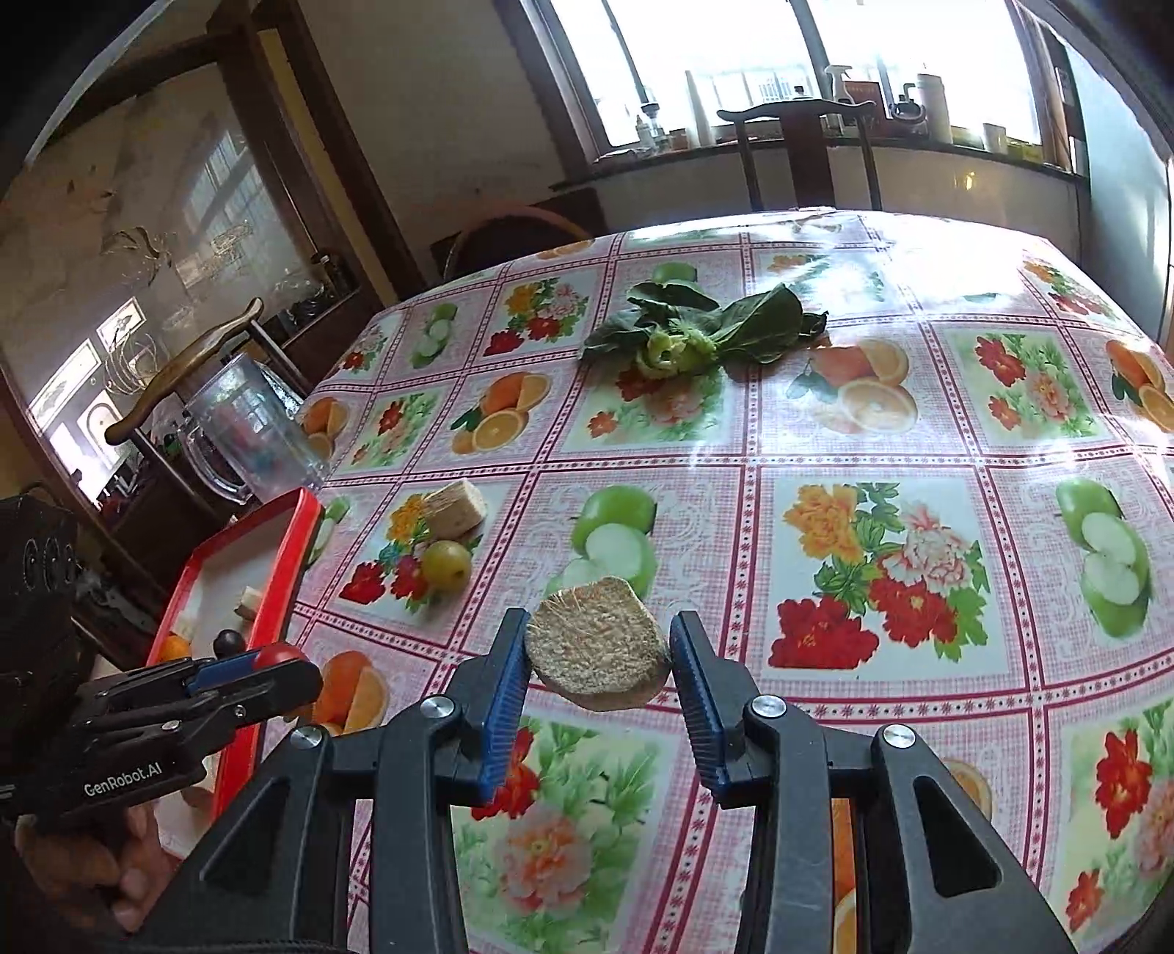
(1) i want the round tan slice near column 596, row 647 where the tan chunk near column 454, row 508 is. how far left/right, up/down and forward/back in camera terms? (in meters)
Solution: Left: 0.077 m; up: 0.034 m; forward: 0.126 m.
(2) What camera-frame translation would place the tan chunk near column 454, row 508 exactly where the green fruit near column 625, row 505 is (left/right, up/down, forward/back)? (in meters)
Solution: Right: 0.091 m; up: 0.002 m; back: 0.011 m.
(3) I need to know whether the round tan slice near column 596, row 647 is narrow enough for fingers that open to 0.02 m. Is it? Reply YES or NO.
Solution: NO.
